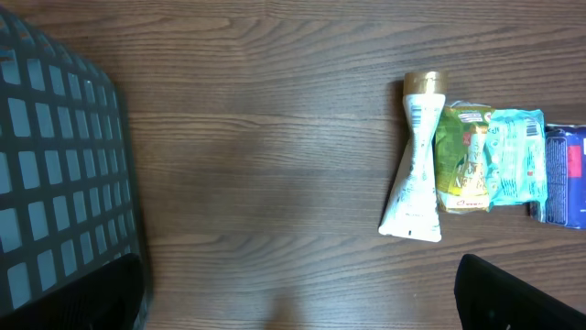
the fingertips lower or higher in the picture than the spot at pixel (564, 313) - Higher.
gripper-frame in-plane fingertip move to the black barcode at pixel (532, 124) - Right 30 cm, down 4 cm.
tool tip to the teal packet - 40 cm.
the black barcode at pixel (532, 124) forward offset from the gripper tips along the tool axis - 29 cm.
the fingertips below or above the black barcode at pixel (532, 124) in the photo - Below.
